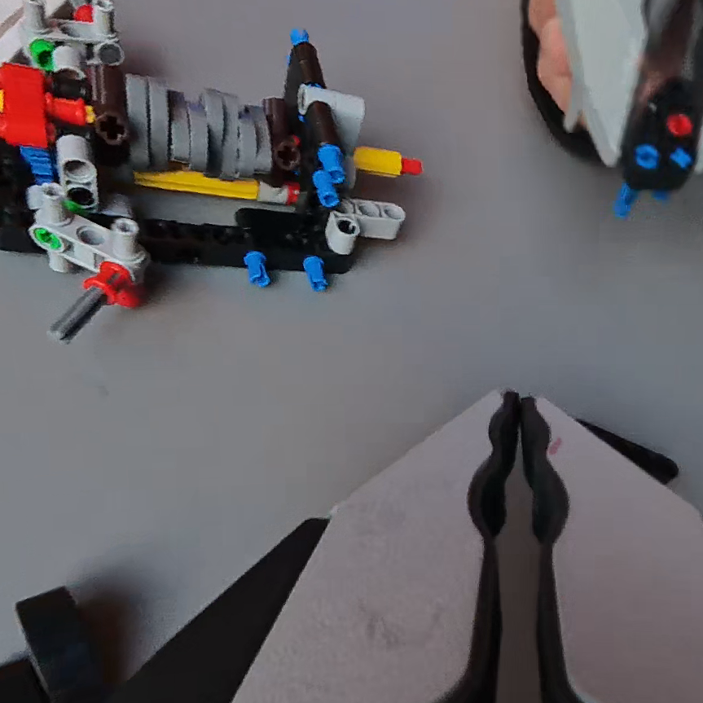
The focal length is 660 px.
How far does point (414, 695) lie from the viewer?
0.066m

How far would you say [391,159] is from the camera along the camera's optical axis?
0.713 feet

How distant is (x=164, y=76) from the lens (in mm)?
250

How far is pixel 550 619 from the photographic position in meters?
0.073

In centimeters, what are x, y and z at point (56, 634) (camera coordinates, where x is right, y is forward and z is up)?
(-5.2, 13.1, -5.3)

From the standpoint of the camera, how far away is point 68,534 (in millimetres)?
157

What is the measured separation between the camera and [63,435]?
0.170 m

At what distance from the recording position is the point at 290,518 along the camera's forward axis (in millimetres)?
166

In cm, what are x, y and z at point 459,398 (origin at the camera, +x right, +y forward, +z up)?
(3.4, 19.7, -1.5)

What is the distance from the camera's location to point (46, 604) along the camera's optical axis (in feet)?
0.439

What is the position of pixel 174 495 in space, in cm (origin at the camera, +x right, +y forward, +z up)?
(-3.8, 16.5, -3.5)

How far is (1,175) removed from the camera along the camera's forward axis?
19.9 centimetres
